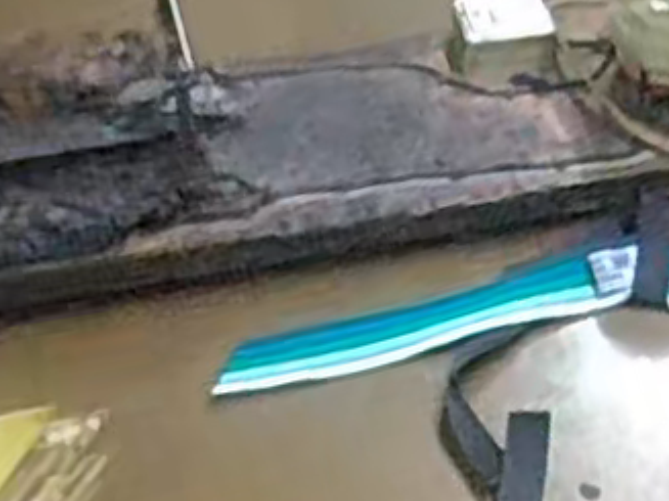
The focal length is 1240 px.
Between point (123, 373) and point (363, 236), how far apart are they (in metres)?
0.12

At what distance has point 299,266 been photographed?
56.7 cm

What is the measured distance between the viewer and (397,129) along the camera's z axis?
0.61 metres

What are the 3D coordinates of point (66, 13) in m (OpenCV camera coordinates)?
(-0.184, -0.165, 0.937)

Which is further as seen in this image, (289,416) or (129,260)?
(129,260)

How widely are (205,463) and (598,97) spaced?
0.27 meters

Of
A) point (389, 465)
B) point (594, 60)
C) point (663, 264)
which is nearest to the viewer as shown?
point (389, 465)

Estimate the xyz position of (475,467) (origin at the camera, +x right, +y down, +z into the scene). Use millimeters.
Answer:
(54, 84, 474)

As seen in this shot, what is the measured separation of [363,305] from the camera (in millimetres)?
552

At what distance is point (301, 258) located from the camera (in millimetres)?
567

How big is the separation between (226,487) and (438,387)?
9.2cm

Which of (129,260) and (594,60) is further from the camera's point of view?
(594,60)

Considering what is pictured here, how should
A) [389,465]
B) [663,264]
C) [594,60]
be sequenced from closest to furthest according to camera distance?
[389,465] → [663,264] → [594,60]

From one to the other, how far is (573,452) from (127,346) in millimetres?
195

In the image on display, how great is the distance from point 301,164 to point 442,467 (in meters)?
0.18

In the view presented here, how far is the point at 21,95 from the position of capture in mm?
579

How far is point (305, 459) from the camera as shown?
1.595 ft

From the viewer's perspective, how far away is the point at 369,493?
47.0 centimetres

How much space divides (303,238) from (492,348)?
0.10 m

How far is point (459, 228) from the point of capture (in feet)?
1.85

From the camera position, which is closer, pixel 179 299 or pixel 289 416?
pixel 289 416

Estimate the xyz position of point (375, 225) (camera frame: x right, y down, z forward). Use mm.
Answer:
(19, -11, 563)

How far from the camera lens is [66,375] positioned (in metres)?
0.53
